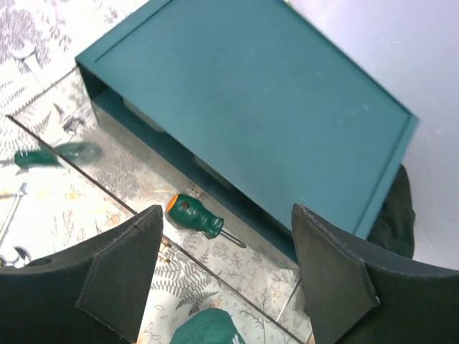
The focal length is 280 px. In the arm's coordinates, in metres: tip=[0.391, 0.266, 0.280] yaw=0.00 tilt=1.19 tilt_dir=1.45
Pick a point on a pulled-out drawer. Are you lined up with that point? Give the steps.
Pulled-out drawer: pixel (122, 169)
Going straight down, the gripper lands at: (173, 243)
Error right in the picture ≈ -0.077 m
Error up in the picture ≈ 0.098 m
Picture right, in the arm's axes = (cos(yaw), sin(yaw)) = (cos(0.00), sin(0.00)) = (1.000, 0.000)
Picture up, in the arm's axes = (-sin(yaw), cos(yaw)) = (0.000, 1.000)
Move = error right × picture right + error up × picture up = -0.077 × (1.000, 0.000) + 0.098 × (0.000, 1.000) = (-0.077, 0.098) m
Goal = tip + move = (0.391, 0.266) + (-0.077, 0.098) = (0.314, 0.364) m
Distance to move = √((-0.077)² + 0.098²) = 0.125 m
Lined up (within 0.02 m)? 0.125 ≥ 0.02, so no
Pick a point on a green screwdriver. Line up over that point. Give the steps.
Green screwdriver: pixel (197, 215)
Going straight down, the gripper lands at: (173, 243)
Error right in the picture ≈ 0.010 m
Error up in the picture ≈ 0.021 m
Picture right, in the arm's axes = (cos(yaw), sin(yaw)) = (cos(0.00), sin(0.00)) = (1.000, 0.000)
Picture up, in the arm's axes = (-sin(yaw), cos(yaw)) = (0.000, 1.000)
Move = error right × picture right + error up × picture up = 0.010 × (1.000, 0.000) + 0.021 × (0.000, 1.000) = (0.010, 0.021) m
Goal = tip + move = (0.391, 0.266) + (0.010, 0.021) = (0.401, 0.287) m
Distance to move = √(0.010² + 0.021²) = 0.023 m
Lined up before moving (within 0.02 m)? 0.023 ≥ 0.02, so no
